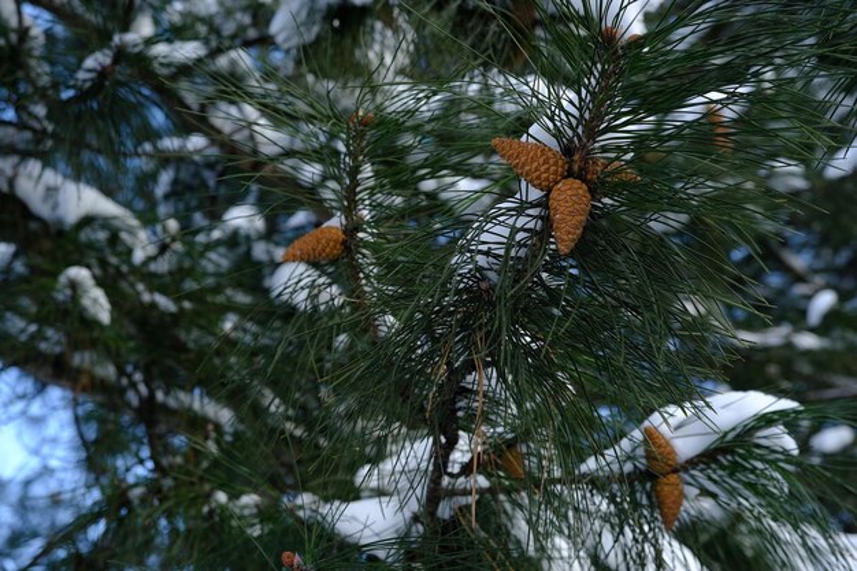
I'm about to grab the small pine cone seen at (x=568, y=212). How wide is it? 3.0 cm
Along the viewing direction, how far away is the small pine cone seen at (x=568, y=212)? 118.8 cm
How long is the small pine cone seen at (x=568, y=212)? 6.2 cm
